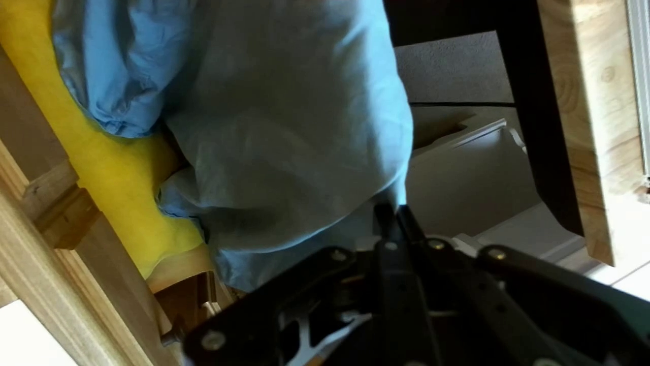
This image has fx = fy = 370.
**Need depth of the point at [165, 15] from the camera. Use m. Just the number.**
0.252

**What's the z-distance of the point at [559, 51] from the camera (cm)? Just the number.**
30.2

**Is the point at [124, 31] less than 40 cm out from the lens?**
Yes.

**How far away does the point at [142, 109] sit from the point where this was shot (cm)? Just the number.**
35.5

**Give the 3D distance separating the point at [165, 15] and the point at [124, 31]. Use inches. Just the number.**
2.6

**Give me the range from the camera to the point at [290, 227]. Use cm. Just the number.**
20.7

